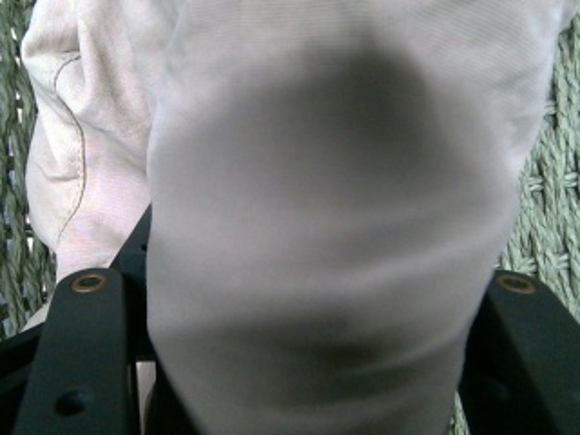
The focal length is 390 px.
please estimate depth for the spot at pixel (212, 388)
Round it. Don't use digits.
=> Six centimetres
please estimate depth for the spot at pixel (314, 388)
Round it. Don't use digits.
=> Six centimetres
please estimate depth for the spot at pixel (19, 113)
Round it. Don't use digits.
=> Fourteen centimetres
